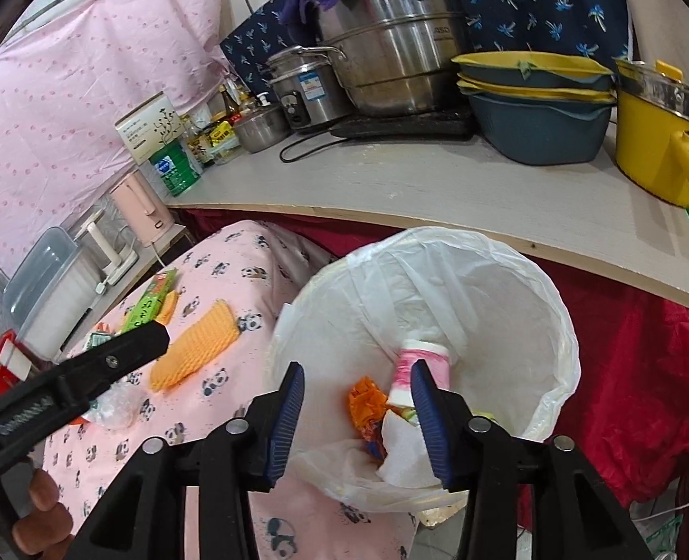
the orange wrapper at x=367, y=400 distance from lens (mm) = 326
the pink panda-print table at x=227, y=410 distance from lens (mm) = 236
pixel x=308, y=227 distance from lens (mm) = 612
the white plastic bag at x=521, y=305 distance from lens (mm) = 229
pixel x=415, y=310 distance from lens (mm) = 345
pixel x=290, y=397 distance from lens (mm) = 95
